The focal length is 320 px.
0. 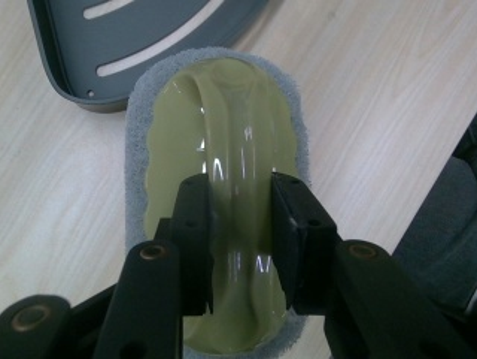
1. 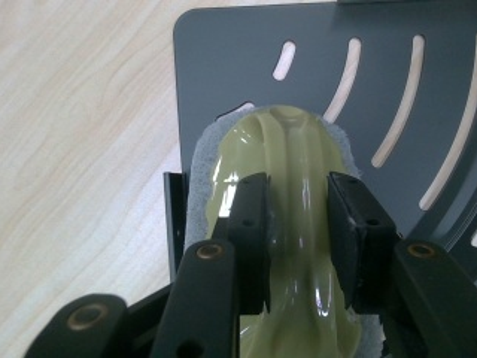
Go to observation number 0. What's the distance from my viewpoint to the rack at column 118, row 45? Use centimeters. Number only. 22.2
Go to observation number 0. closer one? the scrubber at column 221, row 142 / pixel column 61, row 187 scrubber at column 221, row 142
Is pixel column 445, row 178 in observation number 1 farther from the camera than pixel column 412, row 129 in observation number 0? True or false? false
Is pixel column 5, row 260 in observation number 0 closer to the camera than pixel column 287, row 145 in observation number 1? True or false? false
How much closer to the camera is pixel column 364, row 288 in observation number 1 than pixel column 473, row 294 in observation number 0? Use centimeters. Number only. 30.4
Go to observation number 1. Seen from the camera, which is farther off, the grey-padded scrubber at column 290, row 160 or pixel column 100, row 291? pixel column 100, row 291
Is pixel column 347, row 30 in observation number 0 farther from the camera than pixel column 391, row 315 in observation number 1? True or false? true
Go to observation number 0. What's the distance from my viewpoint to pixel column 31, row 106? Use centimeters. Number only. 21.3
